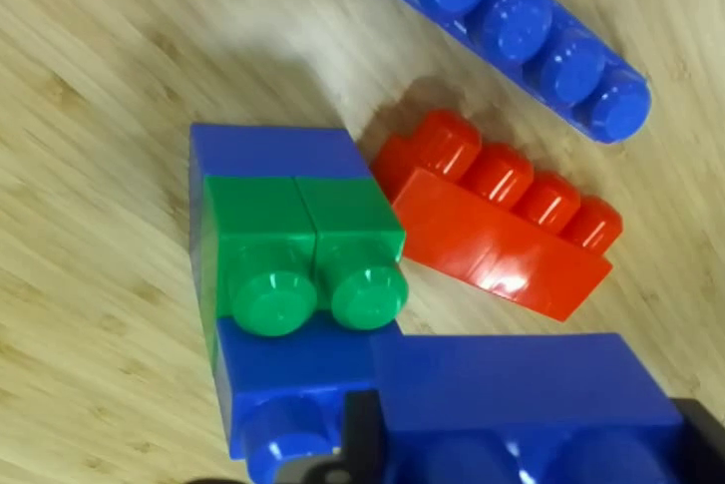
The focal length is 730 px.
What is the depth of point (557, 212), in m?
0.329
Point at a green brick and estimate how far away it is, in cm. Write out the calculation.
Pixel: (359, 278)
Opposite edges: (317, 257), (404, 240)
Span in the image = √((404 − 317)² + (257 − 240)²) = 89 px
True span ≈ 3.1 cm
Depth = focal length × true span / span in the image = 730 × 3.1 / 89 = 25.4 cm
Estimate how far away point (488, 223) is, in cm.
31.8
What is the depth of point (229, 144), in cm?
27.2
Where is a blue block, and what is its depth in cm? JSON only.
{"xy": [549, 408], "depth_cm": 15.2}
